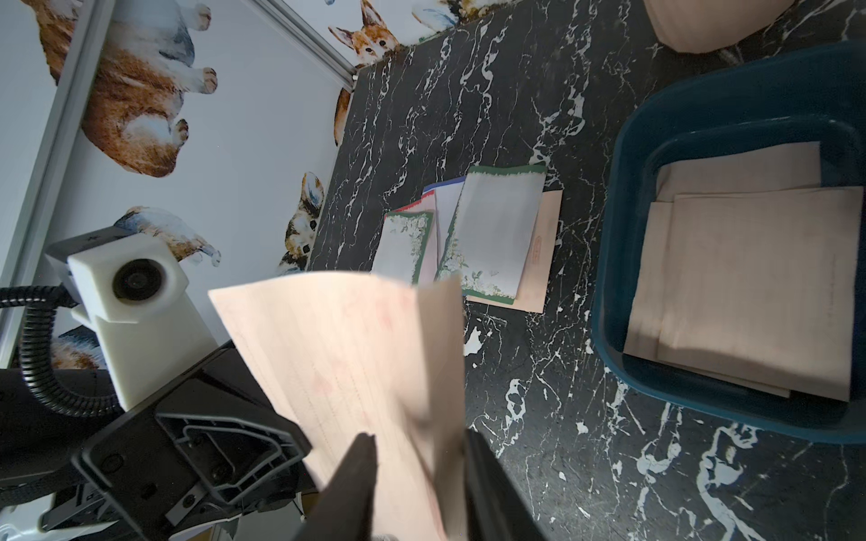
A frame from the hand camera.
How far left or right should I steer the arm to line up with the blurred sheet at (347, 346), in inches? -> 1.0 in to the left
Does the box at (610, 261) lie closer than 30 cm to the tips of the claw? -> Yes
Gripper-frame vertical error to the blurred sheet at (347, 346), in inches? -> 0.9 in up
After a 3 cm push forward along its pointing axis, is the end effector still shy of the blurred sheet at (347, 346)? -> No
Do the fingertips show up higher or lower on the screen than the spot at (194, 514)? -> Higher
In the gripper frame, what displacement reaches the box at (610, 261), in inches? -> 6.5 in to the right; 0.9 in down; 7.2 in forward
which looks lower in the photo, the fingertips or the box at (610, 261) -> The fingertips
